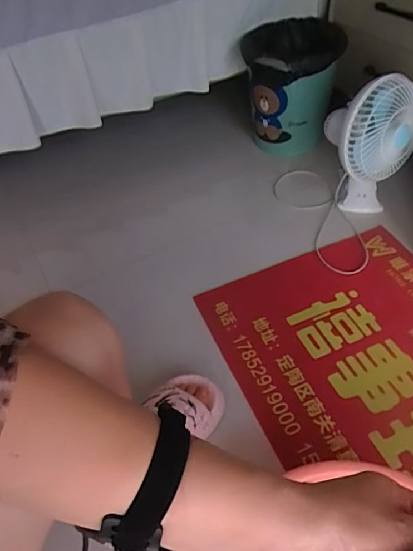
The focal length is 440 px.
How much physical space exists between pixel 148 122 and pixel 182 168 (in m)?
0.196

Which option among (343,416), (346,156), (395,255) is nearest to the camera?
(343,416)

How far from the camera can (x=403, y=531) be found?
0.842 ft

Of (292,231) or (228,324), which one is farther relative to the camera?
(292,231)

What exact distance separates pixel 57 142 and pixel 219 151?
48.9 centimetres

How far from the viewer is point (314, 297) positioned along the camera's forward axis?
0.923m

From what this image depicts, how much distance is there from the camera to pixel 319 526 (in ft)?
0.825

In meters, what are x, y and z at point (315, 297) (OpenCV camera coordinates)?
(0.229, 0.046, 0.923)

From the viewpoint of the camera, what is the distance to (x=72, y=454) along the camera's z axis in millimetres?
249

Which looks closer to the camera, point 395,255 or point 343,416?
point 343,416

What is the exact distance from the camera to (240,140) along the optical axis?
135.8 cm

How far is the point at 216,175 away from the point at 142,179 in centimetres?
24.1

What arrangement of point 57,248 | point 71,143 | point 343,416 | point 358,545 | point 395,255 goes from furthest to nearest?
point 57,248, point 71,143, point 395,255, point 343,416, point 358,545

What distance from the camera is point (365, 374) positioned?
0.814 meters

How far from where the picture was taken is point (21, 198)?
3.966ft

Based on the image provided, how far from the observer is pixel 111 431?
0.851 feet

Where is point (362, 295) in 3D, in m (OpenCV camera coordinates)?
(0.328, 0.043, 0.929)

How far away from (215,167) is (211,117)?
166 millimetres

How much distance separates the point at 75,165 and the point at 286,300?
0.692 m

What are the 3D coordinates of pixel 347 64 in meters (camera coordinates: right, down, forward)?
(0.346, -0.518, 1.080)

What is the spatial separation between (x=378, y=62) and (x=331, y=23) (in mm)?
158

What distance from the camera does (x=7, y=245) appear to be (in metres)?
1.281

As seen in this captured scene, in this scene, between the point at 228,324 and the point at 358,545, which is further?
the point at 228,324
